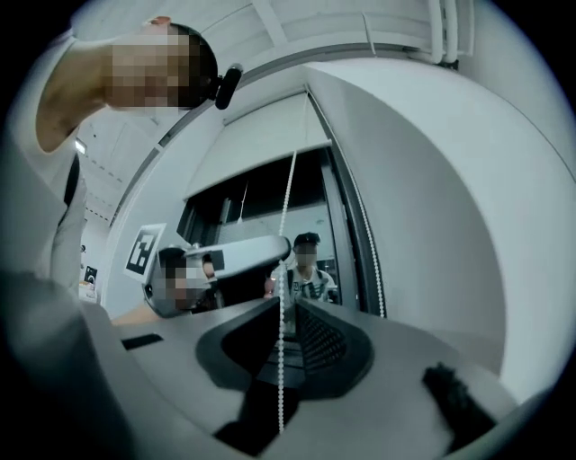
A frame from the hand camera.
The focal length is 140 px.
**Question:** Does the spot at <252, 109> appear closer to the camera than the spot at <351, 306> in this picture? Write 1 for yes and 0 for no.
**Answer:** 0

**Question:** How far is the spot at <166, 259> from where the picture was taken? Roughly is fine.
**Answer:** around 11 centimetres

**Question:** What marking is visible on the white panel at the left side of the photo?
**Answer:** A black-and-white square marker pattern

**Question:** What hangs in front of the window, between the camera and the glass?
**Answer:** A beaded cord hangs in front of the window.

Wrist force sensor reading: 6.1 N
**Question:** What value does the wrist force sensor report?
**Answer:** The wrist force sensor reports 6.1 N.

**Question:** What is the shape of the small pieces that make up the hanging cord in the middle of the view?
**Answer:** The small pieces of the cord are round, like beads.

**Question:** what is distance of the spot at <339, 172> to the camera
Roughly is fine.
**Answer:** around 36 centimetres

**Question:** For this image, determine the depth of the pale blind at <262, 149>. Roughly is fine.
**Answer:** around 51 centimetres

